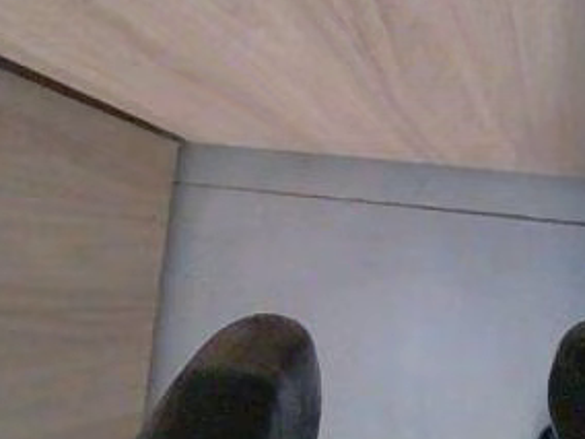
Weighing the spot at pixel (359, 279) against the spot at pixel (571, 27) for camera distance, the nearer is the spot at pixel (571, 27).
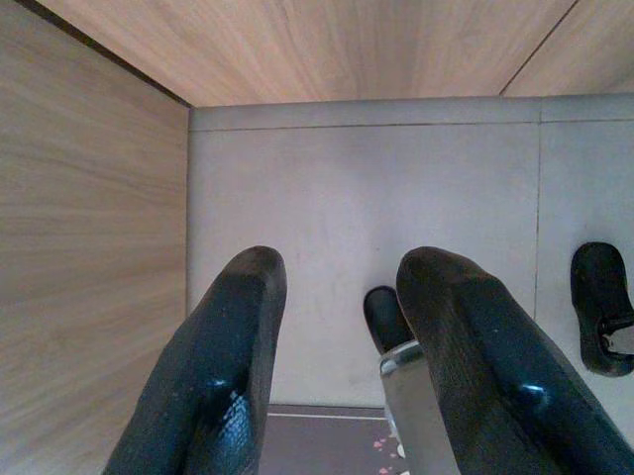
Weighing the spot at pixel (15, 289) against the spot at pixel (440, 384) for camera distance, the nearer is the spot at pixel (440, 384).
